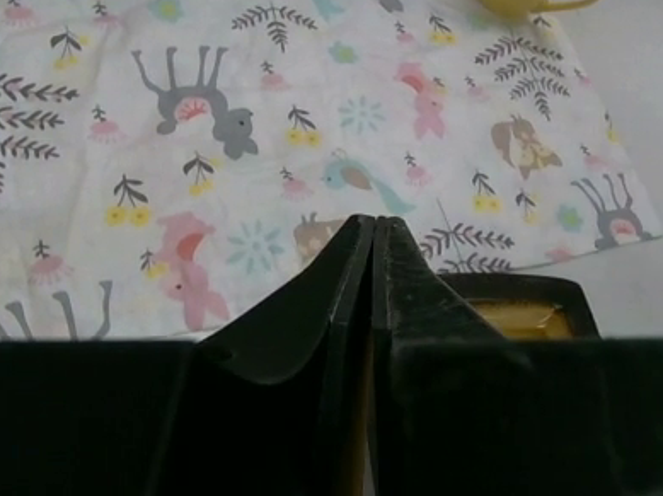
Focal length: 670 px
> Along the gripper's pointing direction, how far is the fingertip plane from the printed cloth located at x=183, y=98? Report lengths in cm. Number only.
25.7
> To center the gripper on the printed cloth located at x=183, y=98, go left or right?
left
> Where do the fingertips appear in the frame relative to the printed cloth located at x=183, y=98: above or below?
below
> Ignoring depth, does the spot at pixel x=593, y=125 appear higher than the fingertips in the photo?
yes
